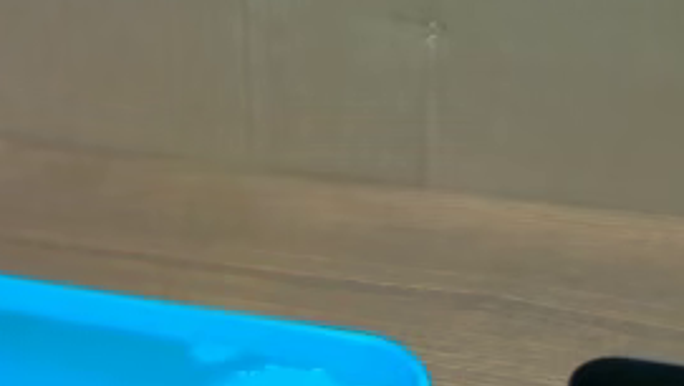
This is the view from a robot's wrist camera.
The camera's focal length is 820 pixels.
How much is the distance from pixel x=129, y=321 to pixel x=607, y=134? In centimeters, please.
Best guess: 35.1 cm.

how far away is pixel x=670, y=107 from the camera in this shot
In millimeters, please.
It's 563 mm away.

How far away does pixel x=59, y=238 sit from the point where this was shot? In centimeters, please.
Depth: 59.0 cm.

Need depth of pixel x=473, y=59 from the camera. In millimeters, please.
About 603 mm from the camera.

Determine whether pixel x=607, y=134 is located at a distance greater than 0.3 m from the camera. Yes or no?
Yes

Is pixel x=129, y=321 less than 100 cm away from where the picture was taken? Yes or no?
Yes

